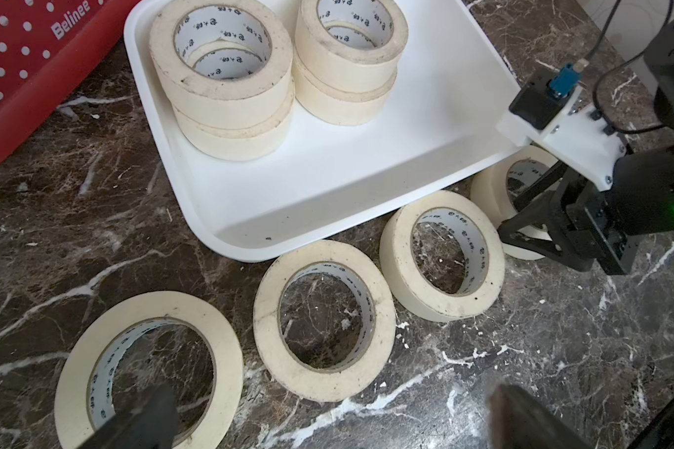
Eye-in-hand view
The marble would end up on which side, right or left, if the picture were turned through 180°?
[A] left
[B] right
[B]
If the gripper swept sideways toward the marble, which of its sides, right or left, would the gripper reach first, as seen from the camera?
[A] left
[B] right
[B]
